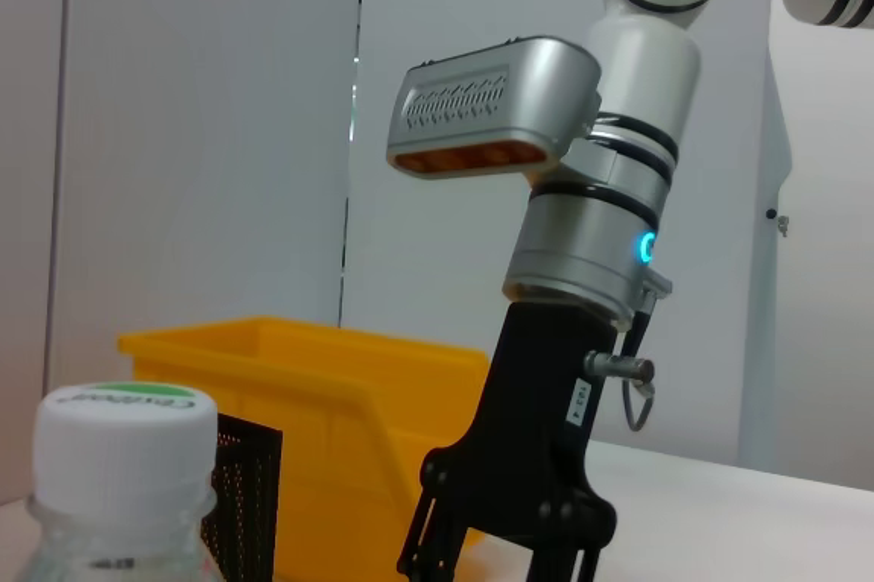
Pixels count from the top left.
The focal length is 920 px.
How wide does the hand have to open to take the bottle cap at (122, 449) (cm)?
Somewhere near 3.1 cm.
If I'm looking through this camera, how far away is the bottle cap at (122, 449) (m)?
About 0.155 m.
